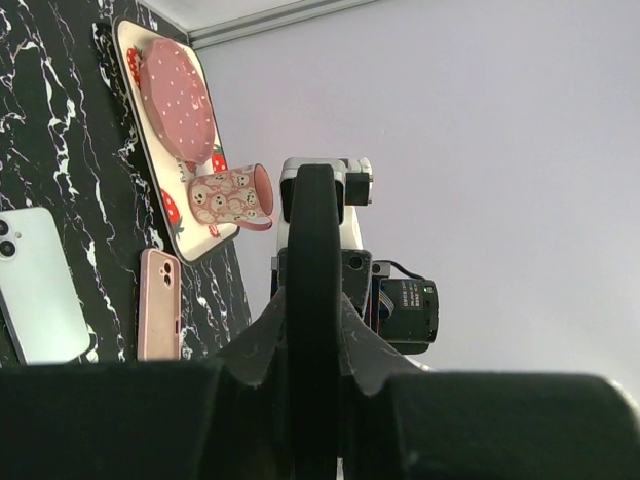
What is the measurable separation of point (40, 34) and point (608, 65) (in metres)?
0.858

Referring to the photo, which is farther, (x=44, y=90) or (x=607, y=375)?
(x=44, y=90)

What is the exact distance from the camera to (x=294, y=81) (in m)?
0.814

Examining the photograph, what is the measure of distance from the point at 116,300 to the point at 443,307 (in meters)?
0.623

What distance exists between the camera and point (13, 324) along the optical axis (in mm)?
328

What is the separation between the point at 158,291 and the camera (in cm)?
53.6

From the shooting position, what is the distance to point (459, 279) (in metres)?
0.821

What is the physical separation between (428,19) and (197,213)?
0.558 meters

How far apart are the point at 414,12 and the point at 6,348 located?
80.2 centimetres

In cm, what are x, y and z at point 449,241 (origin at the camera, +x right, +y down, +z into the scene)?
(26.3, 0.2, 81.3)

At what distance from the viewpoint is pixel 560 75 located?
72.4 cm

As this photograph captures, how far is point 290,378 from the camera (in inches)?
3.39

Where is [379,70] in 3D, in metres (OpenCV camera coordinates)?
(0.116, -0.331, 0.784)

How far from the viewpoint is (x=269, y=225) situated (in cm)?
73.1

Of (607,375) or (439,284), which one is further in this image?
(439,284)

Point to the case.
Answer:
(159, 312)

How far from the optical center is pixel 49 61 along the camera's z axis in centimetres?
42.1

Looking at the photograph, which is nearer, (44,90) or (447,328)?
(44,90)
